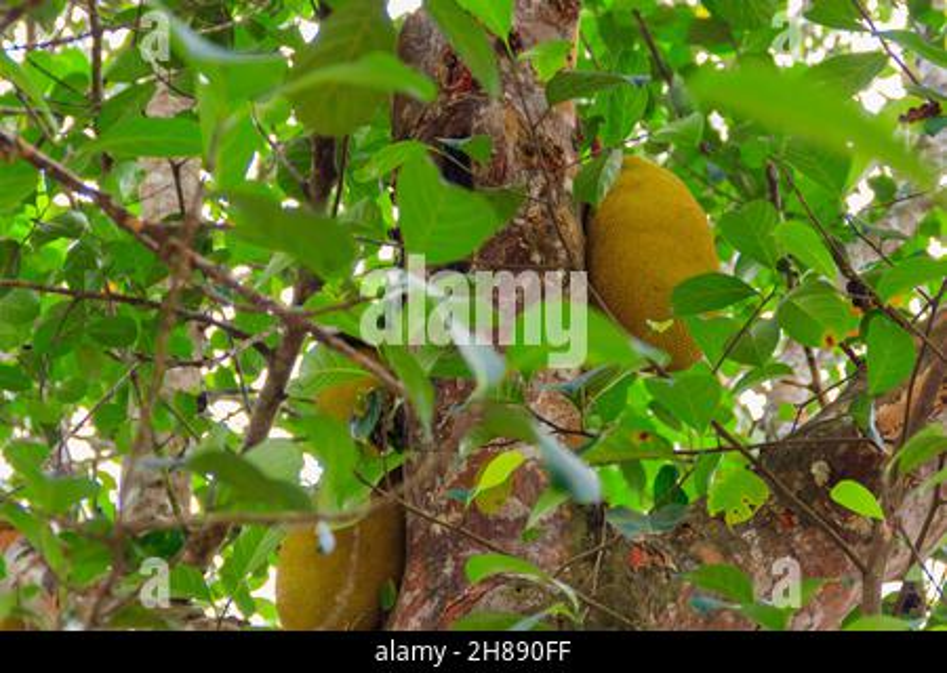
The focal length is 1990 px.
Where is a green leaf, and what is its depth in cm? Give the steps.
Pixel: (807, 114)
Edge pixels: (699, 72), (933, 173)
Apparent span = sqrt((933 - 699)**2 + (173 - 72)**2) = 255 px
Physical span ~ 14.0 cm
Distance from the camera = focal length * physical span / apparent span = 1990 * 14.0 / 255 = 109.3 cm
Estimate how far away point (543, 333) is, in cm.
141.9
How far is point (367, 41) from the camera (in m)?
1.51
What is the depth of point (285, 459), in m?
1.60
